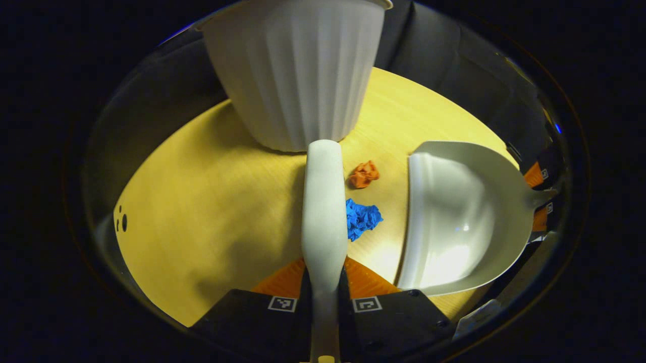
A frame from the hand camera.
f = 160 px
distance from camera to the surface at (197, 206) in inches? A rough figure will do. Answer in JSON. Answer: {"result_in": 7}
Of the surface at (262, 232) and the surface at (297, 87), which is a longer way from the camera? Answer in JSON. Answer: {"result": "surface at (262, 232)"}
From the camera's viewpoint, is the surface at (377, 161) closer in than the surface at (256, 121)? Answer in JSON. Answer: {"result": false}
